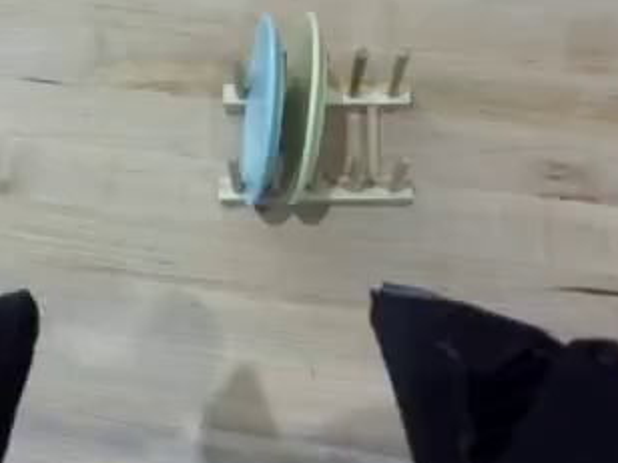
**distance from camera to the dish rack located at (376, 121)?**
51.4cm

**distance from camera to the cream plate located at (312, 101)?**
39.7cm

**distance from camera to the paler light-blue plate located at (263, 101)?**
42.8cm

**distance from camera to the spot at pixel (406, 159)?**
51.3cm

**distance from camera to the spot at pixel (289, 343)?**
47.9cm

**distance from camera to the spot at pixel (330, 95)?**
50.8cm

